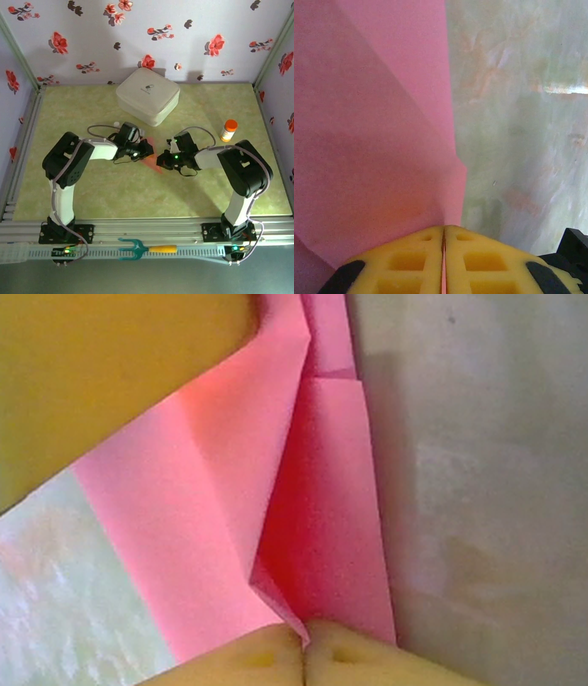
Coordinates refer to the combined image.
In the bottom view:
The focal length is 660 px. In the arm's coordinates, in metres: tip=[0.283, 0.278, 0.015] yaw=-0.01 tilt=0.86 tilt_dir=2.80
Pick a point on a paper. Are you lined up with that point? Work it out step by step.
Paper: pixel (332, 500)
Going straight down, the gripper lands at: (324, 645)
Gap right in the picture: about 0.005 m
Gap up in the picture: about 0.024 m
Picture right, in the arm's axes = (cos(yaw), sin(yaw)) = (cos(-0.01), sin(-0.01)) = (1.000, -0.010)
Picture up, in the arm's axes = (-sin(yaw), cos(yaw)) = (0.010, 1.000)
Move = gap right * picture right + gap up * picture up = 0.005 * (1.000, -0.010) + 0.024 * (0.010, 1.000) = (0.005, 0.024) m
New position = tip + move = (0.283, 0.278) + (0.005, 0.024) = (0.288, 0.302) m
Distance to move = sqrt(0.005^2 + 0.024^2) = 0.025 m
Lined up (within 0.02 m)? 0.025 >= 0.02, so no
